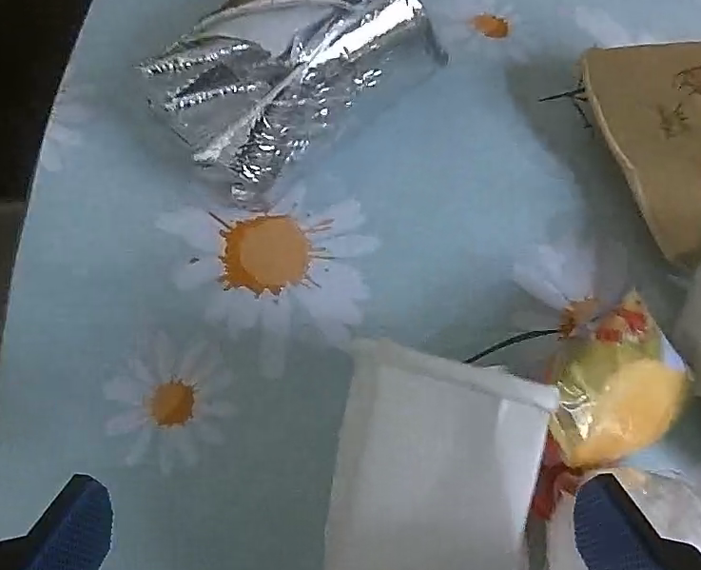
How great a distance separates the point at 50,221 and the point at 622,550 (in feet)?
0.588

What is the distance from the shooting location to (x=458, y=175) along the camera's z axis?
192mm

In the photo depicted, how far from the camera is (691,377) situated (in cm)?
15.0

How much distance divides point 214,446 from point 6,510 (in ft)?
0.216

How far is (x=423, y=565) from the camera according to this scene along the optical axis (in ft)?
0.280

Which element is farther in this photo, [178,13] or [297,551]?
[178,13]

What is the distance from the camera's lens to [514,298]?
0.179 metres

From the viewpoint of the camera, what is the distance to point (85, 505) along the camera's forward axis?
96mm

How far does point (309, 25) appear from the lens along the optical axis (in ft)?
0.463

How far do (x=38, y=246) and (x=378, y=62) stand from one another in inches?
4.61

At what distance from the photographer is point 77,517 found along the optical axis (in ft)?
0.304

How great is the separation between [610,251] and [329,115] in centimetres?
10.6

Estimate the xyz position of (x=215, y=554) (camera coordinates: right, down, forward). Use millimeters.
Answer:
(-37, 72, 144)

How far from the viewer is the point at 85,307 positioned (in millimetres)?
163

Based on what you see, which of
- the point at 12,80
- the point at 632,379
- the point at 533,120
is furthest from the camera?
the point at 12,80

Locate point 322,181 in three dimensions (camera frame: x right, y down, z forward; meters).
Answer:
(-0.009, -0.033, 0.186)

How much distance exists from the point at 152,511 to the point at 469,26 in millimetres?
209

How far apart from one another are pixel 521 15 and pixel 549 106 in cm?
5.0

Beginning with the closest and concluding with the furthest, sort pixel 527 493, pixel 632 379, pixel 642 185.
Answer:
pixel 527 493 → pixel 632 379 → pixel 642 185

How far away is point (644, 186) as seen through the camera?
0.172 metres

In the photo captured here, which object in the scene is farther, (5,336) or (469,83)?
(469,83)

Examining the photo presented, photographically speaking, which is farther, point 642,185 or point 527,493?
point 642,185

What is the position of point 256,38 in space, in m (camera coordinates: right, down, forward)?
(-0.024, -0.063, 0.140)
